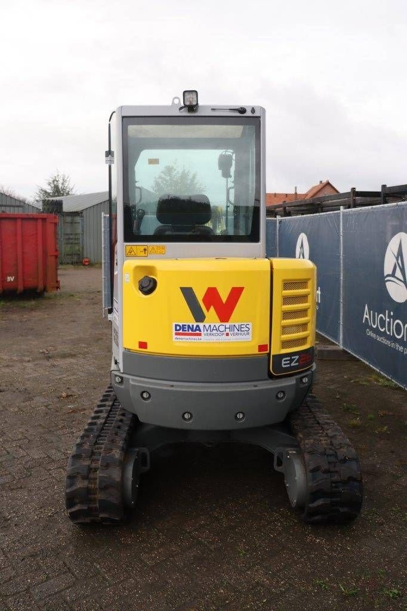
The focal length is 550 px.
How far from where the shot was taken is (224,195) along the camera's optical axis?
423cm

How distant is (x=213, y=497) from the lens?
4340 millimetres

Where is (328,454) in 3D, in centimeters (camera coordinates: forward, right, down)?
(382, 87, 104)

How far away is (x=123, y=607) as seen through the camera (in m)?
3.09

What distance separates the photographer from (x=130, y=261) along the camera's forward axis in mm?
3811

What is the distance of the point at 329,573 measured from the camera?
3379 mm

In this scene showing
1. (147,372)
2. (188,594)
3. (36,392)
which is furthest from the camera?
(36,392)

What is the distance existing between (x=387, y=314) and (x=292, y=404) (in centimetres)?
354

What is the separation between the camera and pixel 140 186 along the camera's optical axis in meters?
4.15

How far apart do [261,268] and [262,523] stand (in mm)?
1837

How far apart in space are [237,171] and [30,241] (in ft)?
39.2

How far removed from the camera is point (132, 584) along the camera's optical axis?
328 cm

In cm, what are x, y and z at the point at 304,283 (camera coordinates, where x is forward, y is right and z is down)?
(395, 73, -16)

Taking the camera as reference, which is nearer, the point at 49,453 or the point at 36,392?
the point at 49,453

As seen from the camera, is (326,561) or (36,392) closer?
(326,561)

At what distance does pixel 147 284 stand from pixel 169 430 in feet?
4.24

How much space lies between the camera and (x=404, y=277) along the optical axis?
645 centimetres

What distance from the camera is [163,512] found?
4.11 meters

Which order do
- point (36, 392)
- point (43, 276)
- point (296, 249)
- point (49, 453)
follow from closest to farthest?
point (49, 453)
point (36, 392)
point (296, 249)
point (43, 276)

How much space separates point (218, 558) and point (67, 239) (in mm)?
27320

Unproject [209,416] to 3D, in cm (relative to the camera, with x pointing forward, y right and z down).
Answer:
(375, 4, 76)

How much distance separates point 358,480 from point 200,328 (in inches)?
59.1

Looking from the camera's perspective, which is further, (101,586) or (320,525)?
(320,525)
